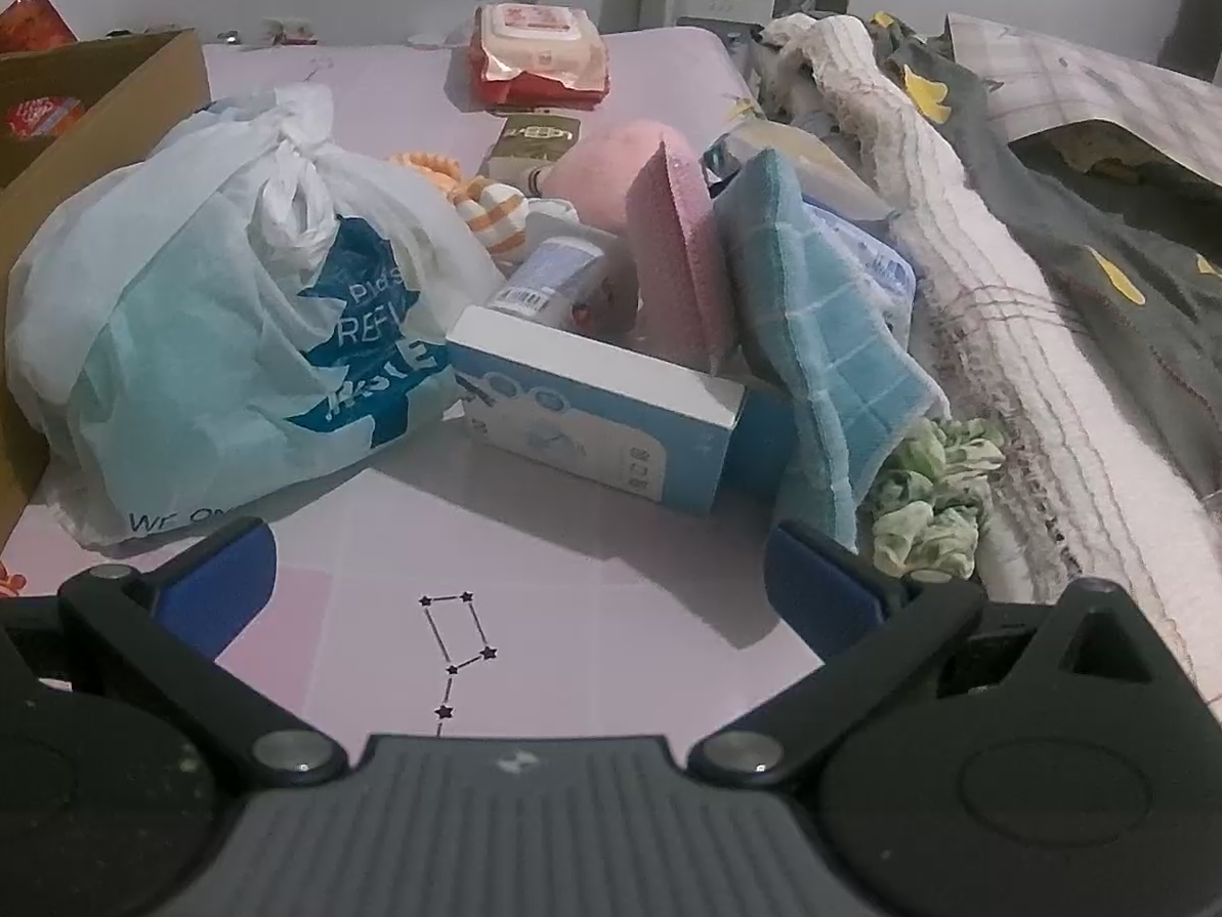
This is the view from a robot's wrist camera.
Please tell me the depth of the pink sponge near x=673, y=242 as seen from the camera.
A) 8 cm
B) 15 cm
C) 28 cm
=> C)
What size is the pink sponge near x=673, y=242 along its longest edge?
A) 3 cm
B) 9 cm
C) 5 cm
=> B)
